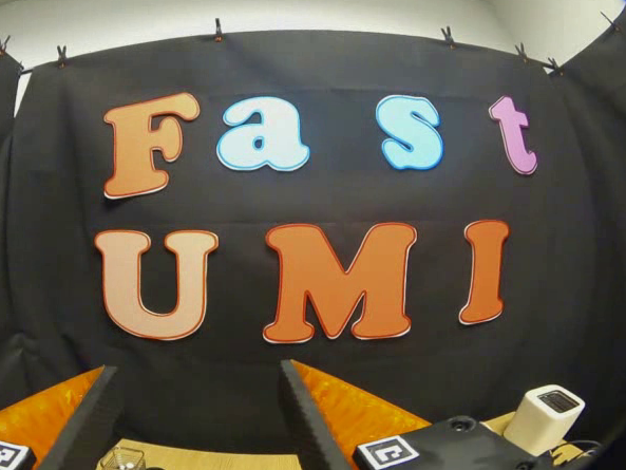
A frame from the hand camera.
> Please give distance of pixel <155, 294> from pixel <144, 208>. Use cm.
Roughly 22.8 centimeters
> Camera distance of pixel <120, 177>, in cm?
Roughly 68.8 centimeters
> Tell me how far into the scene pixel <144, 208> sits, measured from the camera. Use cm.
Roughly 69.5 centimeters
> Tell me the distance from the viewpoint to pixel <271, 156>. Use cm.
Roughly 73.7 centimeters
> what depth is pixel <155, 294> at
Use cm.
Roughly 68.4 centimeters
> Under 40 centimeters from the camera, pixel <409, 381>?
No
